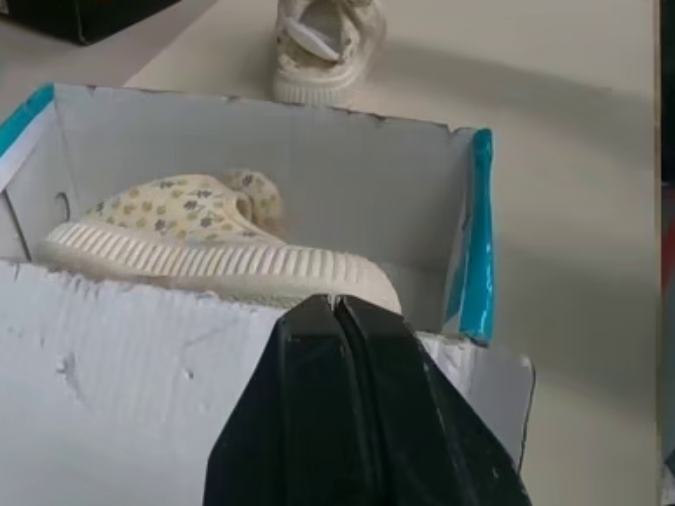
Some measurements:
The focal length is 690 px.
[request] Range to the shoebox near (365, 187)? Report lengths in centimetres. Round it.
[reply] ~33 centimetres
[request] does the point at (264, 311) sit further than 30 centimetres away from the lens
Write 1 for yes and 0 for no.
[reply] 0
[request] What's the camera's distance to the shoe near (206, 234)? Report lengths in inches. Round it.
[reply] ~11 inches
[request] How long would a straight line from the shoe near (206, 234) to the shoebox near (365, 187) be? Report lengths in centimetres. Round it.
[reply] ~9 centimetres
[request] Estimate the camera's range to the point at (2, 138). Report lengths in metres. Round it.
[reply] ~0.30 metres
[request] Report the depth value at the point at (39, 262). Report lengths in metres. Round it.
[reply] ~0.29 metres
